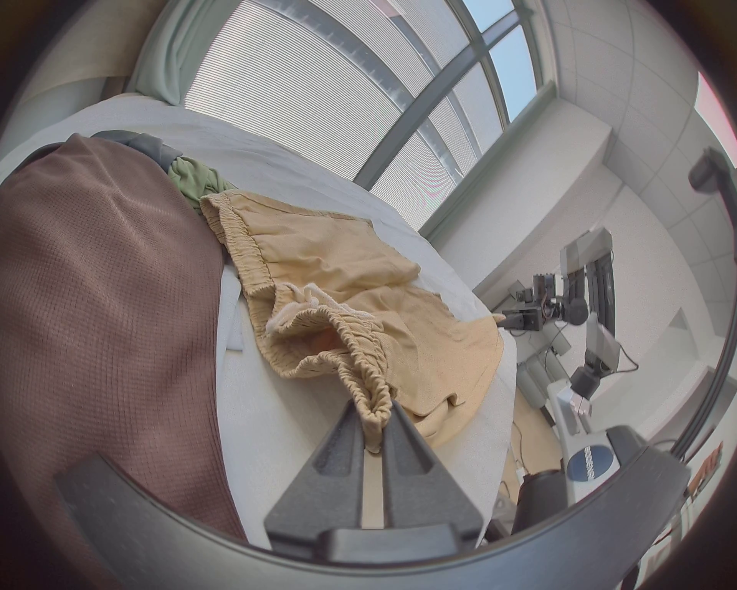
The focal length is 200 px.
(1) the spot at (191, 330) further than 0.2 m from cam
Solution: no
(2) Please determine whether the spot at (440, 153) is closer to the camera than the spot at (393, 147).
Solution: no
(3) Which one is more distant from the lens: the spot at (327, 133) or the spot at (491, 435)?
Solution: the spot at (327, 133)
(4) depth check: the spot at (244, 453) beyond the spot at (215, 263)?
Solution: no
